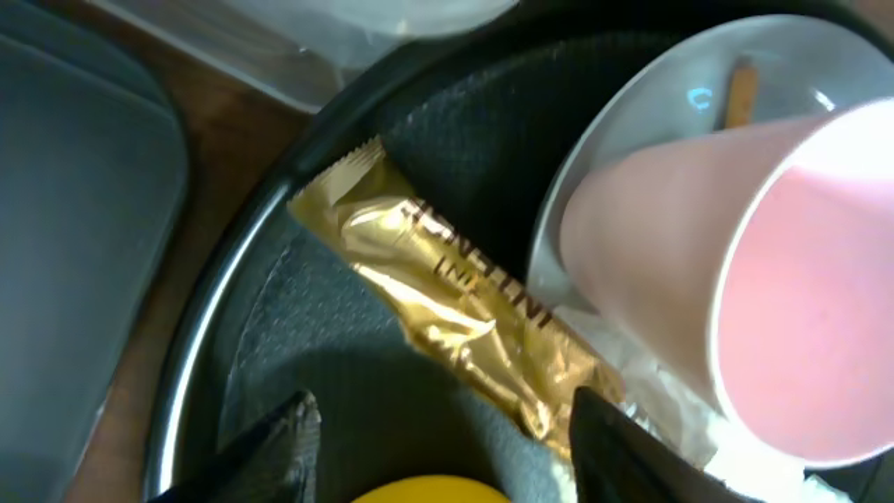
Comparing the gold-brown wrapper seen at column 461, row 299 and the pale plate seen at column 657, row 127, the object at the greater distance from the gripper's fingertips is the pale plate.
If the pink cup seen at column 741, row 295 were picked up and set down at the large round black tray seen at column 211, row 322, it would have traveled across the image to the left.
The vertical direction in the picture that takes the large round black tray seen at column 211, row 322 to the pale plate seen at column 657, row 127 is up.
